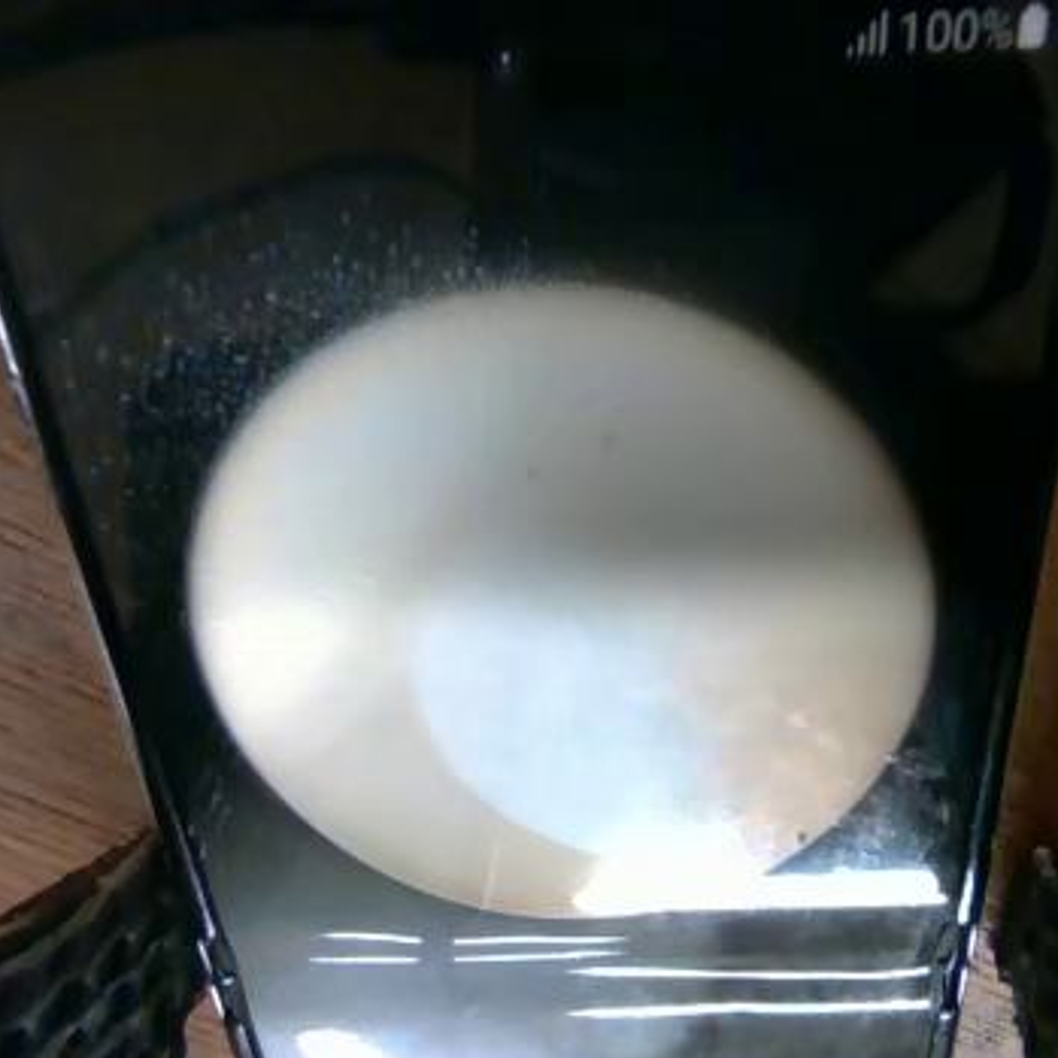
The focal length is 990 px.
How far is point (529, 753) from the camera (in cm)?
8.1
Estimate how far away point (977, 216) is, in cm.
6.5
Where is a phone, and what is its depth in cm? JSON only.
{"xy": [250, 168], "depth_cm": 6.3}
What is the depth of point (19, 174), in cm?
6.4
